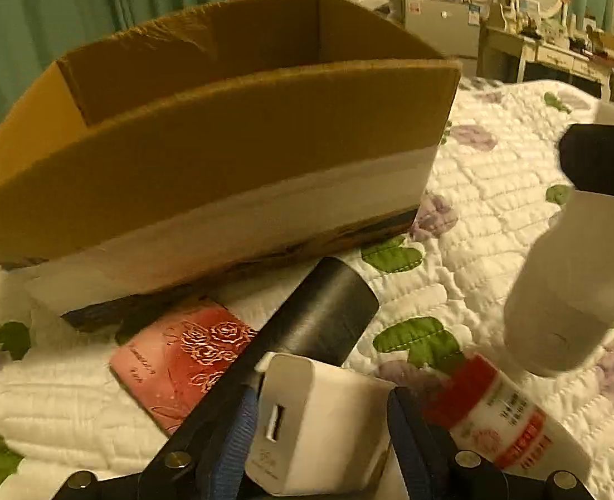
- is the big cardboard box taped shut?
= No, its top is open.
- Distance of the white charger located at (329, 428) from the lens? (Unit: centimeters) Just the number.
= 9.6
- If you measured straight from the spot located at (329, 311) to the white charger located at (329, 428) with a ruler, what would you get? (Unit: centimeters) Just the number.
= 6.1
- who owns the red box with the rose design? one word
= Unknown
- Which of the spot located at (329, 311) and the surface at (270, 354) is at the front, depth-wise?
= surface at (270, 354)
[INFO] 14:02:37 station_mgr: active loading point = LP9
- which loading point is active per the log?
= Loading point LP9
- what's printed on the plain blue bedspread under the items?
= The bedspread isn't plain blue; it's white with purple flowers and green leaves.
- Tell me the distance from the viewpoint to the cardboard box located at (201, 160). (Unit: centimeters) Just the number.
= 11.1
